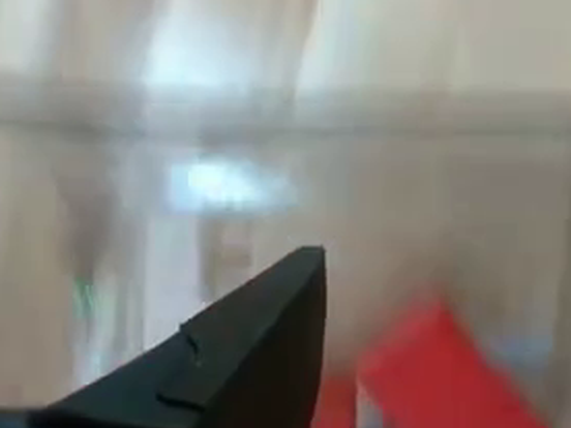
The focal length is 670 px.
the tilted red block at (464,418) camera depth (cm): 17
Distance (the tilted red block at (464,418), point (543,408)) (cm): 5
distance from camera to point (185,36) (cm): 20
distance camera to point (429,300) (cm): 20
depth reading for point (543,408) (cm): 20
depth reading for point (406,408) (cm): 17
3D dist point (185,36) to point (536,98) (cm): 11
